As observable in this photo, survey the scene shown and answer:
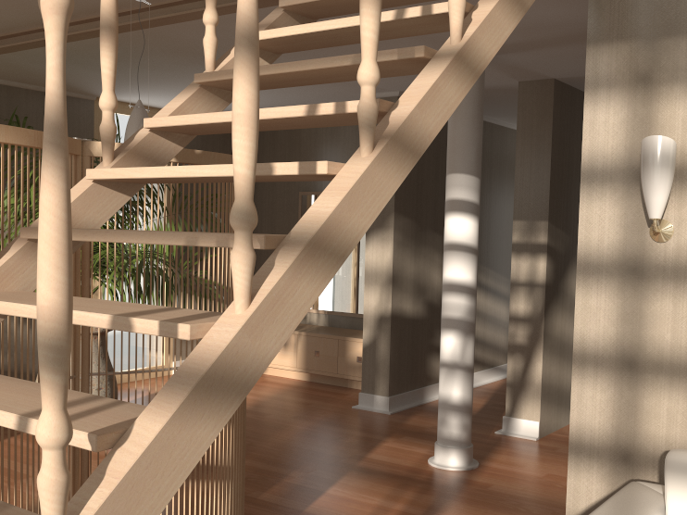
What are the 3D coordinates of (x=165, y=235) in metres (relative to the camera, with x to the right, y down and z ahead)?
(-0.41, -0.05, 1.87)

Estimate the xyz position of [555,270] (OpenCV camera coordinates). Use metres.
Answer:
(1.44, 0.09, 5.59)

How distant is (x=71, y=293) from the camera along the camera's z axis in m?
1.25

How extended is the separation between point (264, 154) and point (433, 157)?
7.46ft

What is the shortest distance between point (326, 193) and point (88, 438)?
0.76 meters

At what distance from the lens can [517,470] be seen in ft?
15.6

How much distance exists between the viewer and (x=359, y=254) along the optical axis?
760 centimetres

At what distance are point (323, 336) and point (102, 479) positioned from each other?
584 centimetres

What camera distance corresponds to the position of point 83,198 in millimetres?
2359

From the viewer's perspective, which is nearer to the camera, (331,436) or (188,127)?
(188,127)

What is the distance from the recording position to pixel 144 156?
8.33ft

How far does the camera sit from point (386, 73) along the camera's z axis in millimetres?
2449

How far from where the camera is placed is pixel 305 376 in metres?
7.41

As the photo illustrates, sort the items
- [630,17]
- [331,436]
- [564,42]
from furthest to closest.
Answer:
[331,436] > [564,42] > [630,17]

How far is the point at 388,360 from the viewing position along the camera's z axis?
6184 millimetres

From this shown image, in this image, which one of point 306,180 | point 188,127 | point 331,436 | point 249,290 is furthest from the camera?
point 331,436

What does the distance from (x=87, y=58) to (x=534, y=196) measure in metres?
3.02

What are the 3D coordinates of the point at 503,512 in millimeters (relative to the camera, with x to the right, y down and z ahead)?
(789, 1259, 4019)

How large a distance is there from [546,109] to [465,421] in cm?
215

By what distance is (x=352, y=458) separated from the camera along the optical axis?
4903mm

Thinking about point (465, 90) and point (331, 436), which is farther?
point (331, 436)

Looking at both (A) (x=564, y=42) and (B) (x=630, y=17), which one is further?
(A) (x=564, y=42)

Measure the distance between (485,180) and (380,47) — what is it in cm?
297
